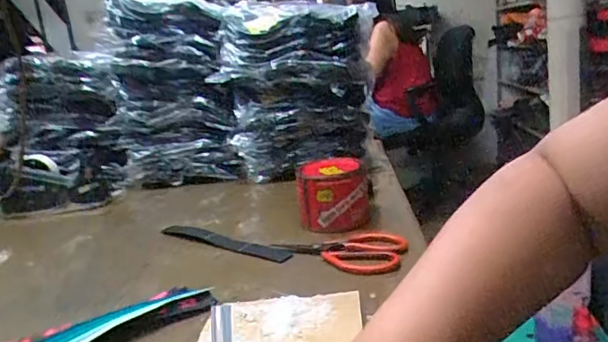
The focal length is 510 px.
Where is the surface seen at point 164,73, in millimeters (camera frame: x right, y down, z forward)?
(-276, -193, 1013)

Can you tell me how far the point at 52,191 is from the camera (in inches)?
40.21

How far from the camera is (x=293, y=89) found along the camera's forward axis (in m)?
0.966

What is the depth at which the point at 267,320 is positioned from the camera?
51.3 cm

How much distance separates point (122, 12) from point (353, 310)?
0.780 meters

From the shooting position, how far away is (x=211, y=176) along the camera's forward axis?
1094 millimetres

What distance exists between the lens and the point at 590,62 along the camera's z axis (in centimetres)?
200.5

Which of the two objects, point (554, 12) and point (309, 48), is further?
point (554, 12)

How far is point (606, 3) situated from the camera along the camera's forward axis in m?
1.967

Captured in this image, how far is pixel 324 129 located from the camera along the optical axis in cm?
101.4

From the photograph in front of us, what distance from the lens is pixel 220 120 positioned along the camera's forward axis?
3.417 feet

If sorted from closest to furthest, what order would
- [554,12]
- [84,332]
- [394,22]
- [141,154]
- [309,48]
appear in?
[84,332], [309,48], [141,154], [554,12], [394,22]

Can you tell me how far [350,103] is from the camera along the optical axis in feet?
3.221

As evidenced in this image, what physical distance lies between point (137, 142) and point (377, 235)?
615 millimetres

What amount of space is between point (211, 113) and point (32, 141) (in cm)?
41.1

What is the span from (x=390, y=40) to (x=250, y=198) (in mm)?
1731

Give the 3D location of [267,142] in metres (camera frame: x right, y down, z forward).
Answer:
(-0.073, -0.057, 1.032)

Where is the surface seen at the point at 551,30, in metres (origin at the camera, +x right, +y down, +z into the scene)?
(0.978, -0.554, 2.019)

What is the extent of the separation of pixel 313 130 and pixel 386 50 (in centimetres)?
164.7

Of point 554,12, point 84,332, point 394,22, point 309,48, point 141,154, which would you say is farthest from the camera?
point 394,22

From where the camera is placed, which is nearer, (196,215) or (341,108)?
(341,108)

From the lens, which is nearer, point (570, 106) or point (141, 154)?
point (141, 154)

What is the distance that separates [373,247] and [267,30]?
0.497 m
